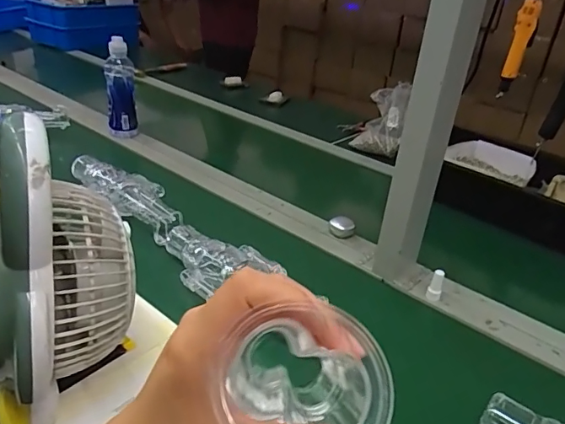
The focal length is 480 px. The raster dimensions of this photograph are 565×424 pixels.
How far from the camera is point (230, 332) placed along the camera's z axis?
0.643 feet

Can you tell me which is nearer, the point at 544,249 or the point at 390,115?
the point at 544,249

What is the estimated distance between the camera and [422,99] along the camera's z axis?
0.631 meters

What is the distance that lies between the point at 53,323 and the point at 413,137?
49.9cm

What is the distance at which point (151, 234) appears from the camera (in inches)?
31.61

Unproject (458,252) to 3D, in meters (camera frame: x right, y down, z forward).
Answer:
(0.377, 0.087, 1.023)

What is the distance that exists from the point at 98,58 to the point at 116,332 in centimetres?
183.2

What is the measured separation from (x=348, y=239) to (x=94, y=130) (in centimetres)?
77.5

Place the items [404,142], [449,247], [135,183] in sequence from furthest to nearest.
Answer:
[449,247] > [135,183] > [404,142]

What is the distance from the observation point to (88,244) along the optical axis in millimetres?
452

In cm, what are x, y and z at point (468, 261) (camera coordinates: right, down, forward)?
(39.7, 10.6, 102.0)

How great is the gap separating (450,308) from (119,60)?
93.2 centimetres

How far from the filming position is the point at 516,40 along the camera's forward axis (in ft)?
3.359

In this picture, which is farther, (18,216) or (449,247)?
(449,247)

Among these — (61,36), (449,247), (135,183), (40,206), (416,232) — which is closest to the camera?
(40,206)

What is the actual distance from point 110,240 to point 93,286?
0.169 ft

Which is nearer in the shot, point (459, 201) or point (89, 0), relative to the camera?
point (459, 201)

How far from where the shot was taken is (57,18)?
6.519 ft

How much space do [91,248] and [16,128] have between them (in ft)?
0.426

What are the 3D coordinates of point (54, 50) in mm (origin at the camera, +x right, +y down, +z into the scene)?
(-1027, -725, 2136)

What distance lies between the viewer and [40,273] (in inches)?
16.35

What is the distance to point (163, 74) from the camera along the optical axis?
6.041ft

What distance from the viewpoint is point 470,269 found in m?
1.021
